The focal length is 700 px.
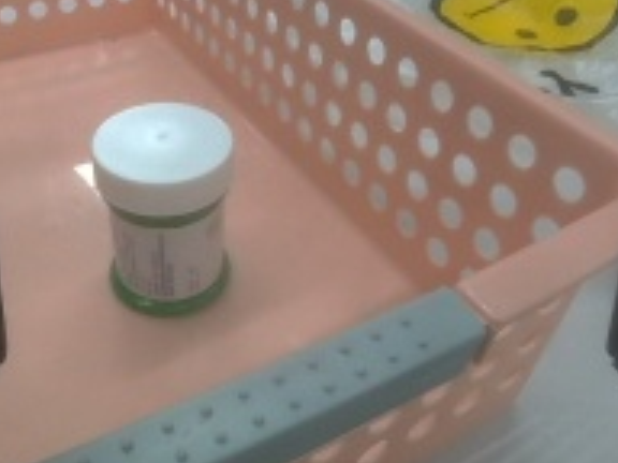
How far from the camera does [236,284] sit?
0.763ft

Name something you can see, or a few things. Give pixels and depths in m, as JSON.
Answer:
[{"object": "grey handle strip", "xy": [243, 435], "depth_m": 0.100}]

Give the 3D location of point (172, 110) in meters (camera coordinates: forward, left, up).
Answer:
(0.207, 0.042, 0.037)

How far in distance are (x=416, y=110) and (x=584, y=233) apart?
0.08m

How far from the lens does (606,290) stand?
250mm

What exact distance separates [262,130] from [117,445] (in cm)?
20.7

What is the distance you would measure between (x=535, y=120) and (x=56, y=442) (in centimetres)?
15.0

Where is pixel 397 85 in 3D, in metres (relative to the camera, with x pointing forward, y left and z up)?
(0.215, -0.026, 0.045)

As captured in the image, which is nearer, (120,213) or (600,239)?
(600,239)

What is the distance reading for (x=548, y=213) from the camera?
7.16 inches

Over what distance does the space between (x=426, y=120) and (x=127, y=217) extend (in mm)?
92

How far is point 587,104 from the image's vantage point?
33.9 cm

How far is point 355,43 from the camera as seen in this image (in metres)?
0.23

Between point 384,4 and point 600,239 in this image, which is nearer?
point 600,239

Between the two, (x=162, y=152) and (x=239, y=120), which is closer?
(x=162, y=152)

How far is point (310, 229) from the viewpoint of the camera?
255 millimetres

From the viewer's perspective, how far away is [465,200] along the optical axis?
0.20m

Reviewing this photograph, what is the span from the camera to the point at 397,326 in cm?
11.8
